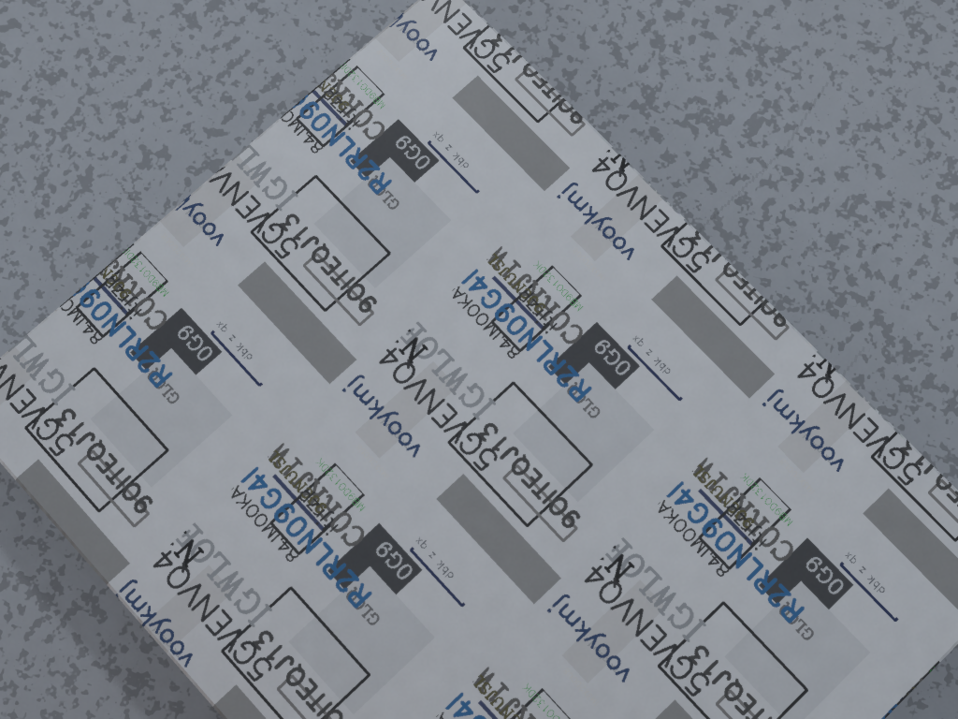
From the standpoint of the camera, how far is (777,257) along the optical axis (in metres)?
0.399

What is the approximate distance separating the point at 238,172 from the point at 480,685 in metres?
0.145

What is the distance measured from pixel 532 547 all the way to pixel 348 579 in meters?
0.046

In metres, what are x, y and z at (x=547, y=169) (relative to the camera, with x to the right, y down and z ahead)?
(0.018, -0.050, 0.372)

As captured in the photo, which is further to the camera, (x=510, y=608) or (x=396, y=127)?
(x=396, y=127)

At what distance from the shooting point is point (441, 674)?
345 mm

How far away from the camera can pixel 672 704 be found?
1.130 ft

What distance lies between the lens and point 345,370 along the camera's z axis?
361 mm

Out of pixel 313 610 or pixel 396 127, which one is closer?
pixel 313 610

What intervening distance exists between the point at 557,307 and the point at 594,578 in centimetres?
6.9

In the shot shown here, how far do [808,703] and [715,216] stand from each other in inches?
5.37

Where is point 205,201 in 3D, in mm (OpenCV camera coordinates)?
(-71, -41, 370)

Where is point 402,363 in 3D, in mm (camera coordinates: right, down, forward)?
(-19, 1, 361)

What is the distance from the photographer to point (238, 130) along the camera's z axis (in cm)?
40.6

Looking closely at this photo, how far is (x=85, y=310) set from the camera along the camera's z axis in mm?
364

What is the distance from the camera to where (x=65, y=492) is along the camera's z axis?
35.4cm

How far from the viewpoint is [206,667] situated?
0.345 m

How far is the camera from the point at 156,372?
0.361 m

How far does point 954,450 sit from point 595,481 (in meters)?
0.106

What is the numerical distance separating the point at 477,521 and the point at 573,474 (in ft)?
0.088
